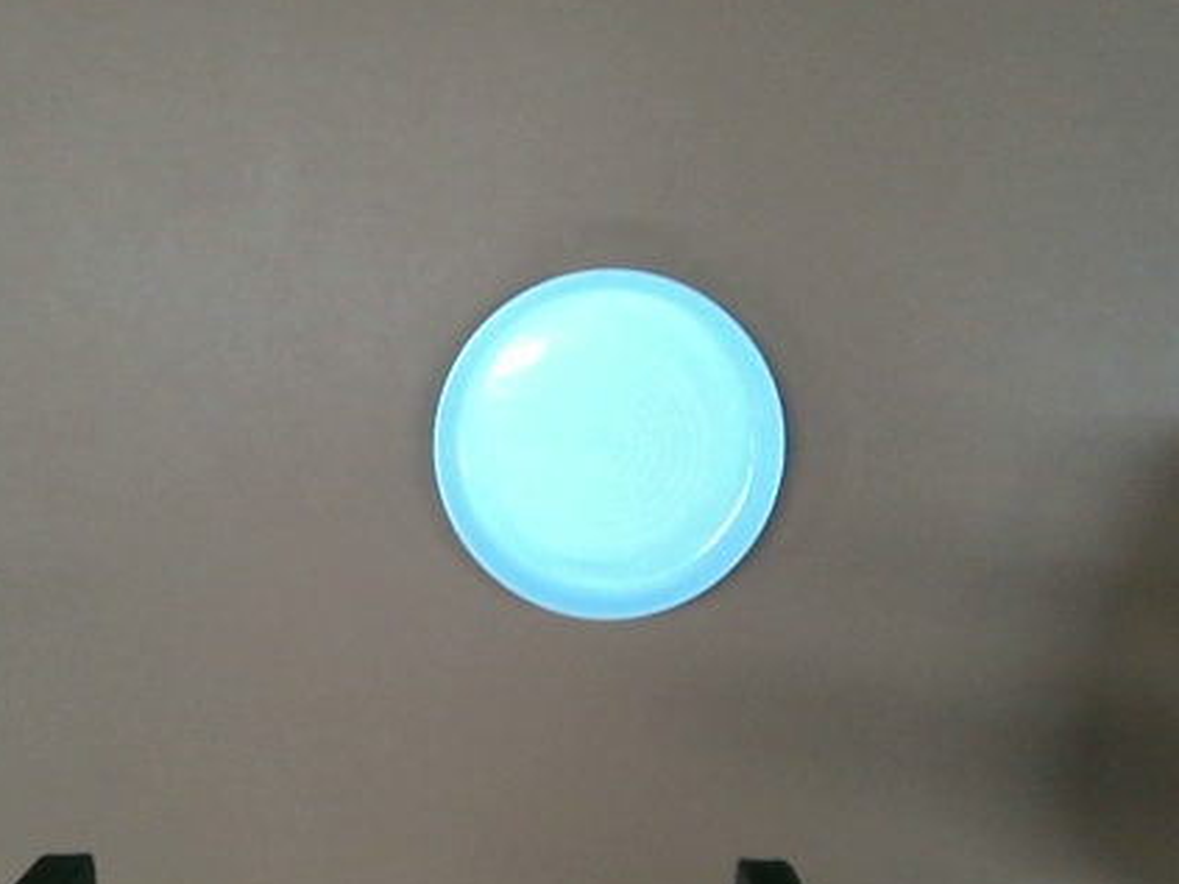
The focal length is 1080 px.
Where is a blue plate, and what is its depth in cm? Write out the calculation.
Position in the image: (609, 442)
Endpoints: (433, 444), (787, 444)
Apparent size = 787 - 433 = 354 px
Actual size ≈ 18.8 cm
Distance from the camera = focal length * actual size / apparent size = 1080 * 18.8 / 354 = 57.4 cm
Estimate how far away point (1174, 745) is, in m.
0.569
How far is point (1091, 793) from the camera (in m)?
0.577
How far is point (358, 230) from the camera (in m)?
0.600
